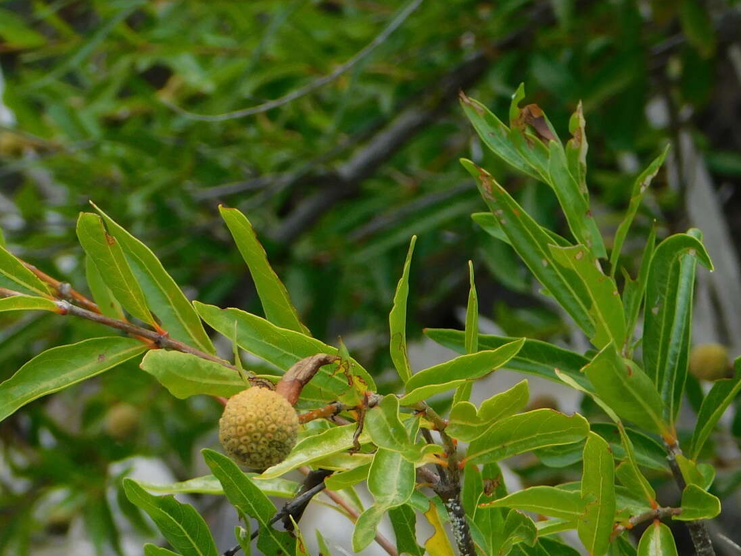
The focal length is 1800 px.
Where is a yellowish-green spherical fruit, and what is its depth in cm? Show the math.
Position in the image: (258, 427)
Edge pixels: (249, 467), (267, 390)
Size in the image = sqrt((267 - 249)**2 + (467 - 390)**2) = 79 px
True size ~ 1.9 cm
Distance = focal length * true size / size in the image = 1800 * 1.9 / 79 = 43.3 cm
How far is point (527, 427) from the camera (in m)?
0.473
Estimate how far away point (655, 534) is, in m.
0.499
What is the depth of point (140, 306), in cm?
48.8
